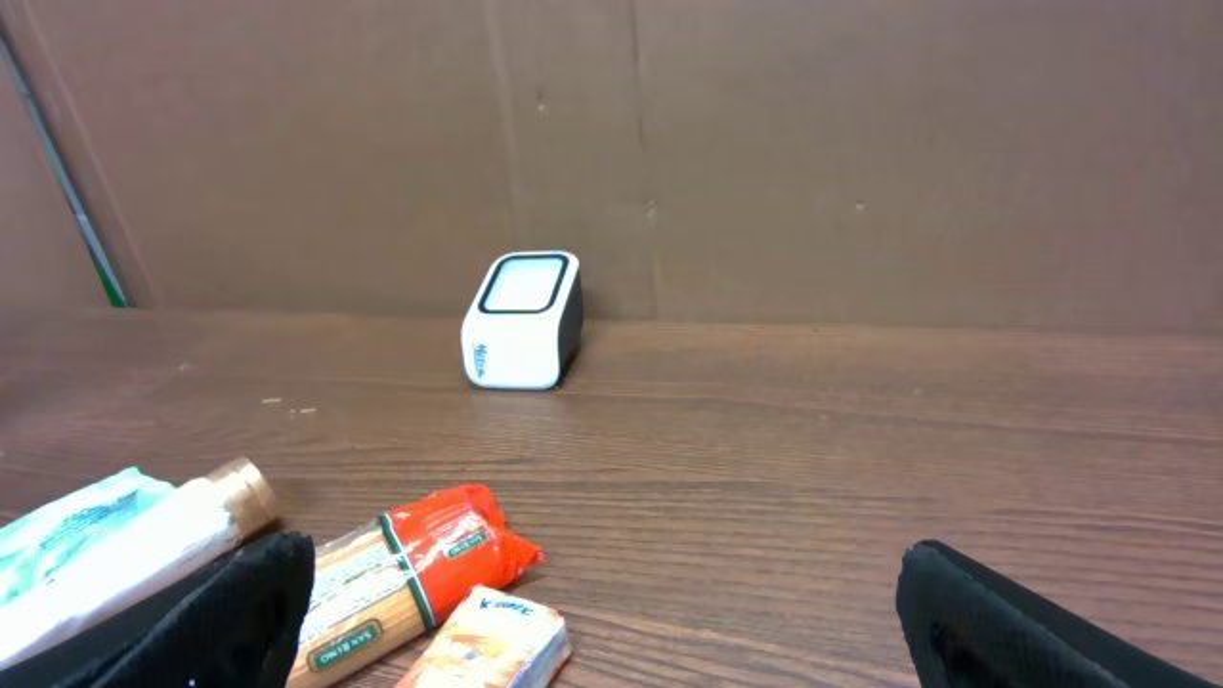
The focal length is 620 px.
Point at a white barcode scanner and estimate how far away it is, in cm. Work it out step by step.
Location: (524, 314)
Endpoints: (465, 320), (581, 320)
Span in pixels = 581 - 465 = 116 px
True span ~ 10.6 cm
Depth = focal length * true span / span in pixels = 620 * 10.6 / 116 = 56.7 cm
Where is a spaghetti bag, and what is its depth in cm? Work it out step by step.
Location: (402, 570)
Endpoints: (365, 527), (422, 631)
Span in pixels = sqrt((422 - 365)**2 + (631 - 527)**2) = 119 px
True span ~ 6.4 cm
Depth = focal length * true span / span in pixels = 620 * 6.4 / 119 = 33.3 cm
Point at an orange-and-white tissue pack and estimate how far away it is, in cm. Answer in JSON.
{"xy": [499, 648], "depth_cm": 27.0}
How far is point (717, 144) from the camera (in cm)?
56.8
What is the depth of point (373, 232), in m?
0.740
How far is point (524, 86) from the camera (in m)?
0.603
